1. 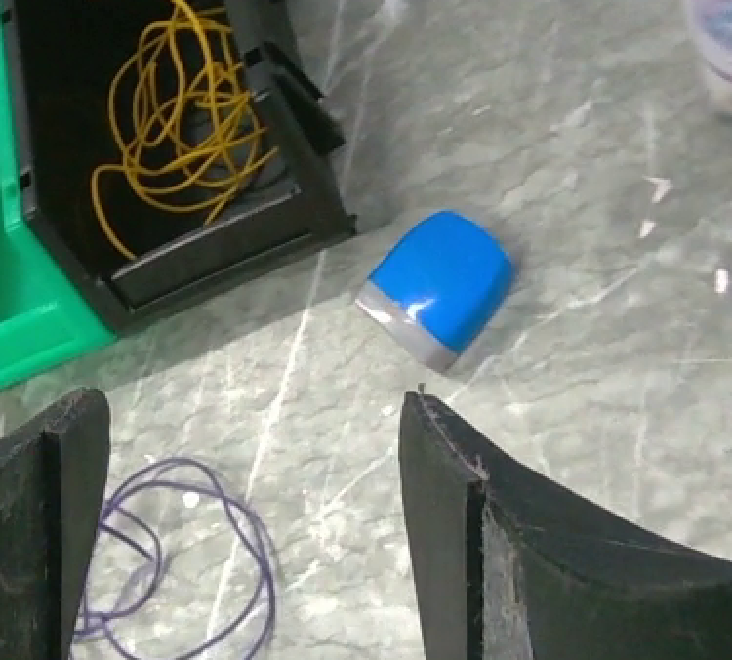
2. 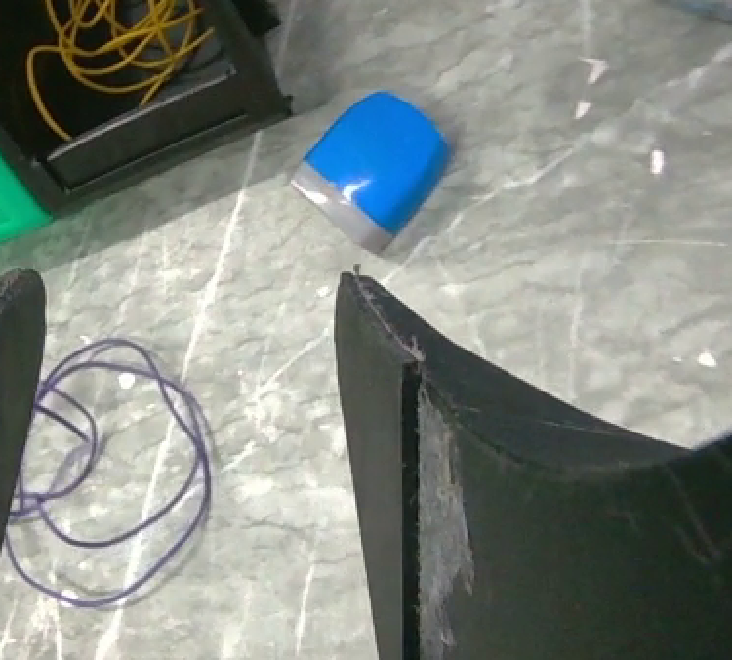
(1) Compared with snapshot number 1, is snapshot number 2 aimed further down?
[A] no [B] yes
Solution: B
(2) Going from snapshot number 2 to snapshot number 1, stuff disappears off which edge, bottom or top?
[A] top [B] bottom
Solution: B
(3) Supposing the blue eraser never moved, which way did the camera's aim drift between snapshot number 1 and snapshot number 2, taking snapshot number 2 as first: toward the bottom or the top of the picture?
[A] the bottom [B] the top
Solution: B
